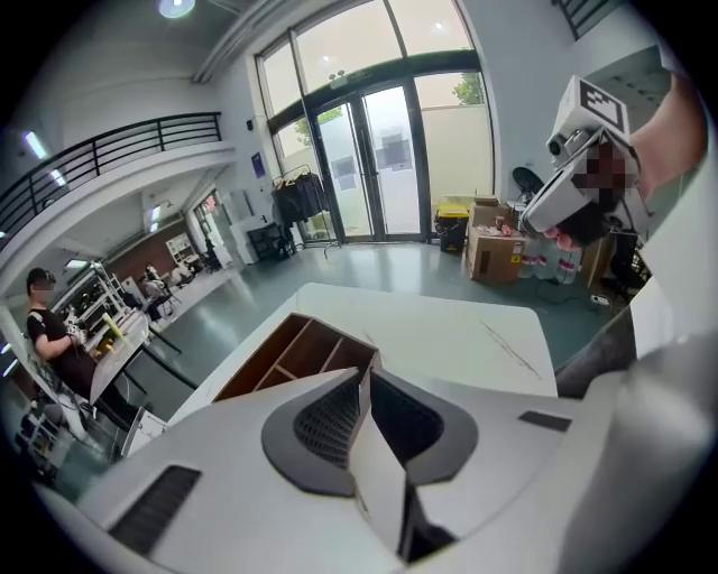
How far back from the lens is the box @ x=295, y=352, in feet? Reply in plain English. I'd estimate 0.8 feet.
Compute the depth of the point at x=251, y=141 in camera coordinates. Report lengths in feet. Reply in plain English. Approximately 7.4 feet.
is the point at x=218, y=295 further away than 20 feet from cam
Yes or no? no
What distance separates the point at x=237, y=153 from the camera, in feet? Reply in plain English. Roughly 8.1 feet from the viewpoint.
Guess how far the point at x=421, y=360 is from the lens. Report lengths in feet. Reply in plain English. Approximately 1.0 feet.
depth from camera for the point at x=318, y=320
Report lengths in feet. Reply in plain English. Close to 0.9 feet.
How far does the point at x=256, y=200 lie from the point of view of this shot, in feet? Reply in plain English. Maybe 9.8 feet.
